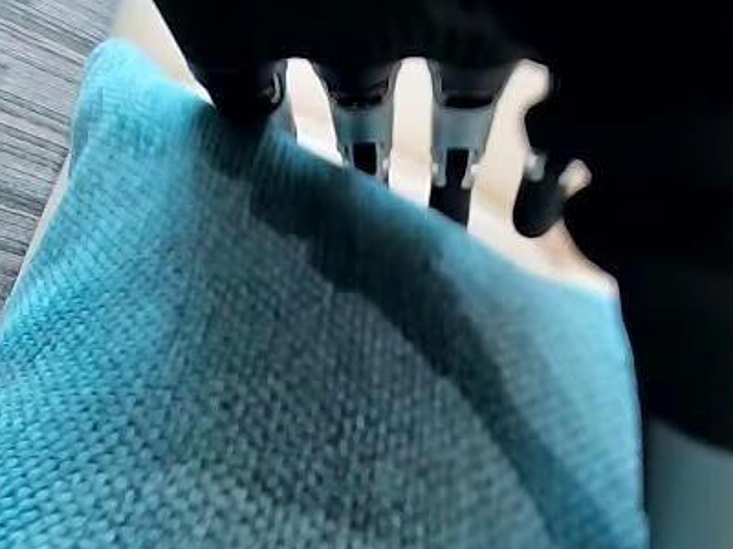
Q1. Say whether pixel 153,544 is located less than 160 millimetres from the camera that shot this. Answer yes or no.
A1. Yes

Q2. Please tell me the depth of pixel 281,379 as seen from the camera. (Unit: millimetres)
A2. Around 93 millimetres.

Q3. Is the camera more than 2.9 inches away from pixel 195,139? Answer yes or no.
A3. Yes

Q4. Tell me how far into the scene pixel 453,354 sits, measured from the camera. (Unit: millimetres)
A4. Roughly 100 millimetres from the viewpoint.

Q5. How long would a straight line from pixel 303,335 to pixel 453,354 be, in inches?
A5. Around 1.0 inches.

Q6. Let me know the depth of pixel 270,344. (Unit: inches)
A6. About 3.8 inches.

